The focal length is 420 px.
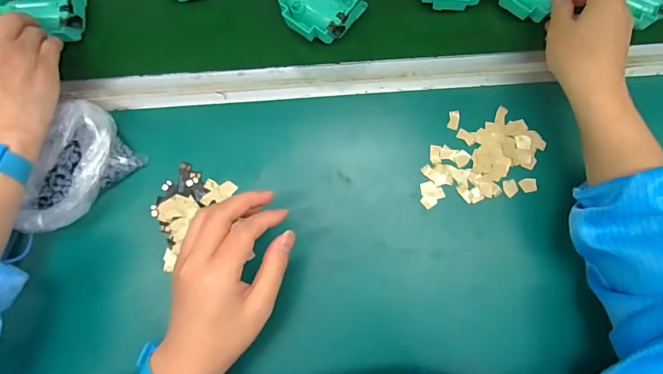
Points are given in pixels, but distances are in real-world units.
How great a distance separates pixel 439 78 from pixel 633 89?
0.237 meters

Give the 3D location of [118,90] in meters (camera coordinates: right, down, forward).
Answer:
(-0.229, -0.106, 0.459)

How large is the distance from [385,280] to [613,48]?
297mm

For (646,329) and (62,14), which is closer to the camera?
(646,329)

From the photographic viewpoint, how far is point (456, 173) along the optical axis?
42.7cm

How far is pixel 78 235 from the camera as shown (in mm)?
436

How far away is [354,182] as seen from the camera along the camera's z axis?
1.415 ft

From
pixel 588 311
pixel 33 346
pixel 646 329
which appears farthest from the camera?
pixel 33 346

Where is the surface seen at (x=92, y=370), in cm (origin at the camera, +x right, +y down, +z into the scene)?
(-24.7, 19.0, 46.0)

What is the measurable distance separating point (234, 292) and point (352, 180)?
0.171 meters

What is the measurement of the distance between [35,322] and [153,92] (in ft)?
0.835

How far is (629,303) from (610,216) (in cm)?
7.4

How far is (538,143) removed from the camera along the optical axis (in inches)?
16.70

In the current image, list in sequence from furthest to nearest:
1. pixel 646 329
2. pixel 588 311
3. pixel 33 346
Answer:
pixel 33 346 > pixel 588 311 > pixel 646 329

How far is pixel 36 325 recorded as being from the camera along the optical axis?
17.10 inches

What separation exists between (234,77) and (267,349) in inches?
11.32

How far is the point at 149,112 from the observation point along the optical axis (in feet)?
1.493

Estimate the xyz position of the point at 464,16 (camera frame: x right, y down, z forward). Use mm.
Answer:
(150, -191, 447)

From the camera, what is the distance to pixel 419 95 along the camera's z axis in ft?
1.452

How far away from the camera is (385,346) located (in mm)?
420

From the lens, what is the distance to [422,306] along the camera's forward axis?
0.416 m

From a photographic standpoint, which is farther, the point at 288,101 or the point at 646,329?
the point at 288,101
